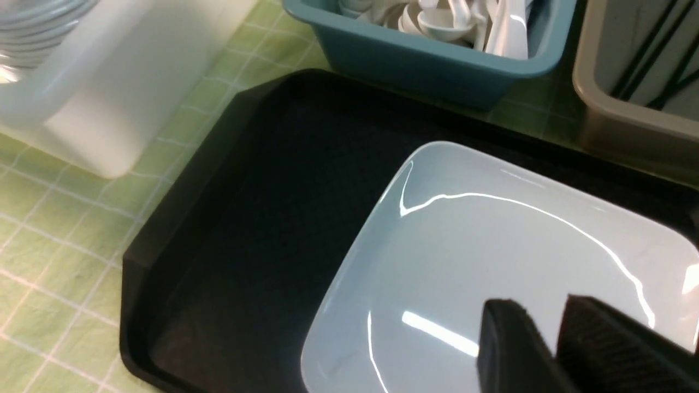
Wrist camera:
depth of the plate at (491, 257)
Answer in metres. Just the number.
0.392
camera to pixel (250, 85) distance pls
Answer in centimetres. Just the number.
48.6
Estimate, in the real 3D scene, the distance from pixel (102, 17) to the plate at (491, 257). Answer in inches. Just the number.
12.8
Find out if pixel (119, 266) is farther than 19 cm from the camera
yes
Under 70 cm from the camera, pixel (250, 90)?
yes
